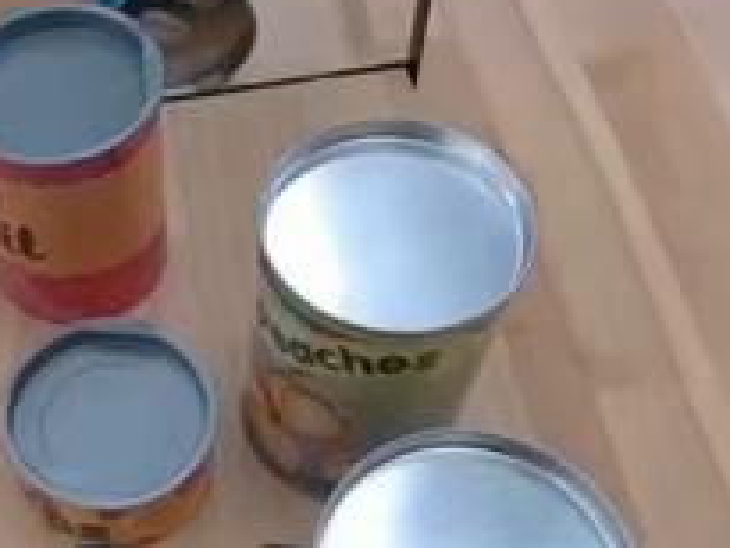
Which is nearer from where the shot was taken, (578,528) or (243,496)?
(578,528)

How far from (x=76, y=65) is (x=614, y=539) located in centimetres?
20.4

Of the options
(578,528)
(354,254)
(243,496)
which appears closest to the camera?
(578,528)

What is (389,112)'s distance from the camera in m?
0.464

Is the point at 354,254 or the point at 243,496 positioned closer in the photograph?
the point at 354,254

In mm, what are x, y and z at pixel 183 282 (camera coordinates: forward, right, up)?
(407, -64, -3)

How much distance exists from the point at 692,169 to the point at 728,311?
0.229ft

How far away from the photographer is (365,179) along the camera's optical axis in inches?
12.21

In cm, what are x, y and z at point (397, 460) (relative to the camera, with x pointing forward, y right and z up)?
(26.7, 0.6, -4.2)

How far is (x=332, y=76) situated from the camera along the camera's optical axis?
47.0cm

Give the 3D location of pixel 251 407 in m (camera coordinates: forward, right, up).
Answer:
(0.354, -0.035, -0.041)

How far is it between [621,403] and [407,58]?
184 millimetres

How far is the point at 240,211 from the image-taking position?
42.7 centimetres

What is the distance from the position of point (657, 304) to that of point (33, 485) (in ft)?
0.850

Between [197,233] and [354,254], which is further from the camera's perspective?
[197,233]

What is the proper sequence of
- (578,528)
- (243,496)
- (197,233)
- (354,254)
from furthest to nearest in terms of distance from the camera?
(197,233), (243,496), (354,254), (578,528)

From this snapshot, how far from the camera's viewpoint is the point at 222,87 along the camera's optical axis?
488mm

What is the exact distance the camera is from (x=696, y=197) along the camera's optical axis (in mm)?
511

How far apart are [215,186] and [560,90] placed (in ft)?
0.579

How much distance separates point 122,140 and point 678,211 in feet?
0.841

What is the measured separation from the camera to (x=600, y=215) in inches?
19.65

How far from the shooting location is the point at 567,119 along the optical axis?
0.529 m

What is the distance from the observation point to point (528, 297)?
472 mm
